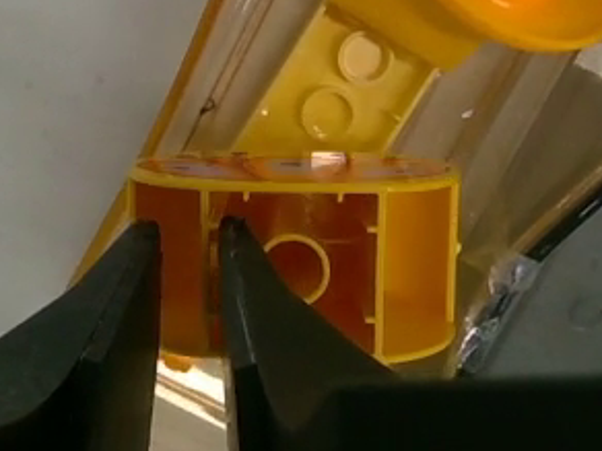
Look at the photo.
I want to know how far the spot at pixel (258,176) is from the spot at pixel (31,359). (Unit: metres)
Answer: Approximately 0.066 metres.
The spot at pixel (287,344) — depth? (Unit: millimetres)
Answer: The spot at pixel (287,344) sits about 89 millimetres away.
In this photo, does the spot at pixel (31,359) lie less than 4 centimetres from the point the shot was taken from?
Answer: No
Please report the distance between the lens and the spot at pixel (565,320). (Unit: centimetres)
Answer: 22.5 centimetres, roughly.
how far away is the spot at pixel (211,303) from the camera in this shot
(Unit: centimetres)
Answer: Depth: 14.0 centimetres.
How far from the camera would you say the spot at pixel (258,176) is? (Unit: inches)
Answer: Roughly 5.6 inches from the viewpoint.
